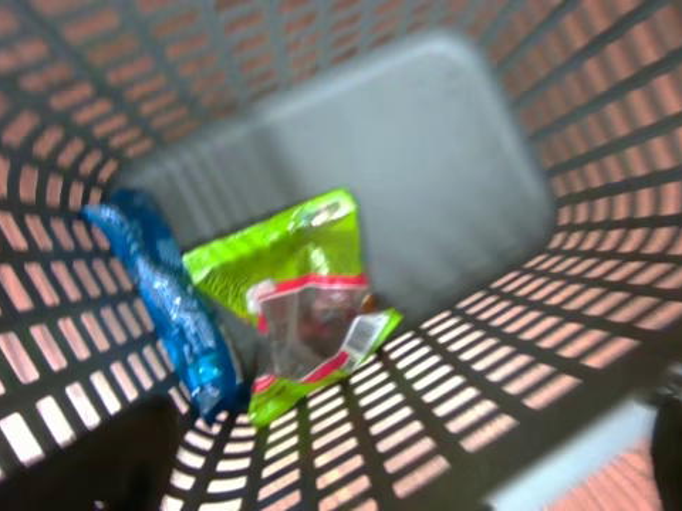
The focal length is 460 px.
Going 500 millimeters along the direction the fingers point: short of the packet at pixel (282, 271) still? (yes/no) no
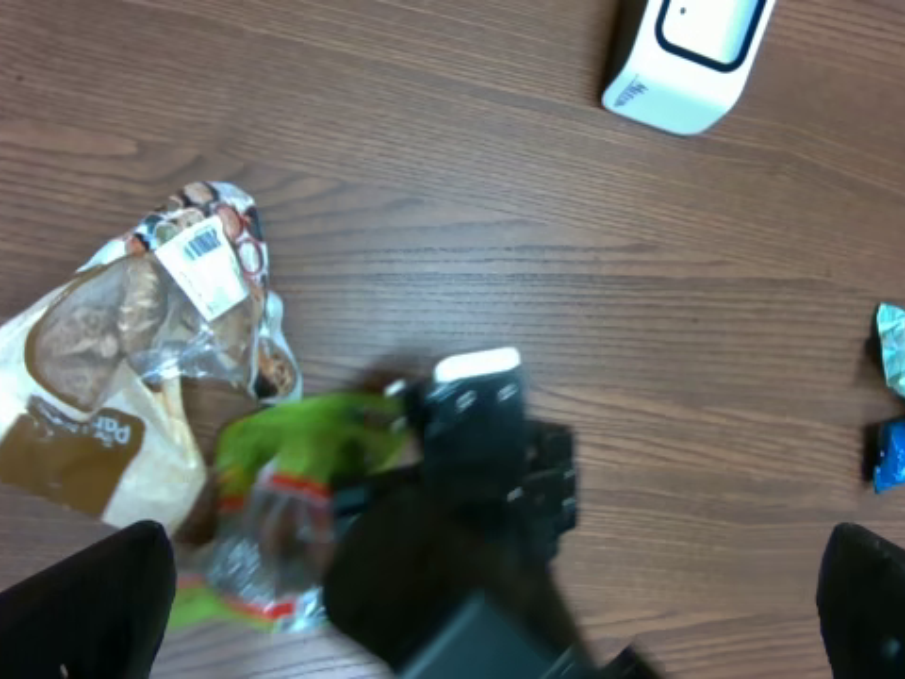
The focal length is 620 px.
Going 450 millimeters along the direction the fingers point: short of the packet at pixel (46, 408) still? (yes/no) no
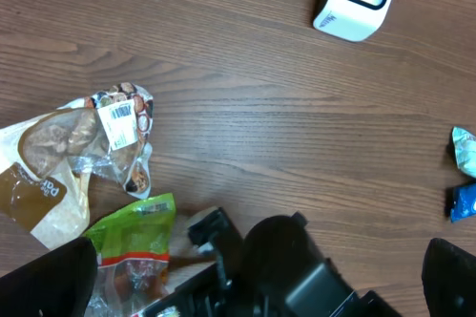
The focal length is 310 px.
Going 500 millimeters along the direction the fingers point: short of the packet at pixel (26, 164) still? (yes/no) no
